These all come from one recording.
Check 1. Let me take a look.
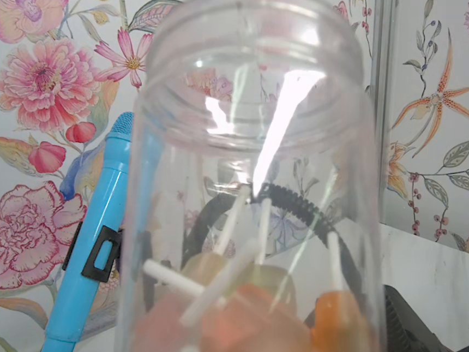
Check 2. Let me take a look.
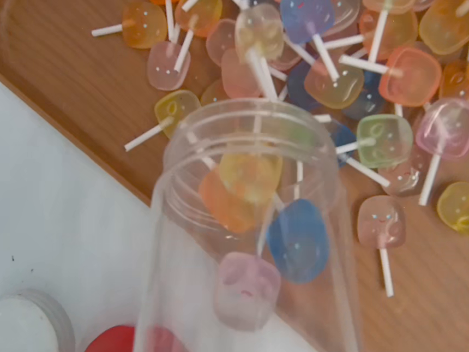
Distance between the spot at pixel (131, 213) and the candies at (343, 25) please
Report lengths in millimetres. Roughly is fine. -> I get 136 mm.
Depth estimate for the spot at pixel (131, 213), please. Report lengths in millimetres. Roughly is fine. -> Its depth is about 198 mm.
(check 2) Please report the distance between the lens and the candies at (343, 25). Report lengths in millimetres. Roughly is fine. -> About 162 mm from the camera.
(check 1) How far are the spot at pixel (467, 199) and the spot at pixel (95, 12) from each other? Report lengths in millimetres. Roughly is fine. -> Roughly 767 mm.
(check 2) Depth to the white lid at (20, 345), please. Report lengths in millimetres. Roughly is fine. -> Estimated at 203 mm.
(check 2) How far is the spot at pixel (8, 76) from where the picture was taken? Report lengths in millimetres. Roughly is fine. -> It's roughly 205 mm from the lens.
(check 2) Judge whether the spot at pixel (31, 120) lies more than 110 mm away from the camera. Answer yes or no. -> yes
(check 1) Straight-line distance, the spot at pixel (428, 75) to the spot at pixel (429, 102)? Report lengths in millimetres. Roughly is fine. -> My estimate is 55 mm.
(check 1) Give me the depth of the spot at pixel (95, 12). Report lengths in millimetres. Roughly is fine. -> Estimated at 510 mm.
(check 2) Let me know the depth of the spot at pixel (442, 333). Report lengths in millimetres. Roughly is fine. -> Roughly 158 mm from the viewpoint.
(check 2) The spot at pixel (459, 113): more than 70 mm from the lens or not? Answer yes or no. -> yes
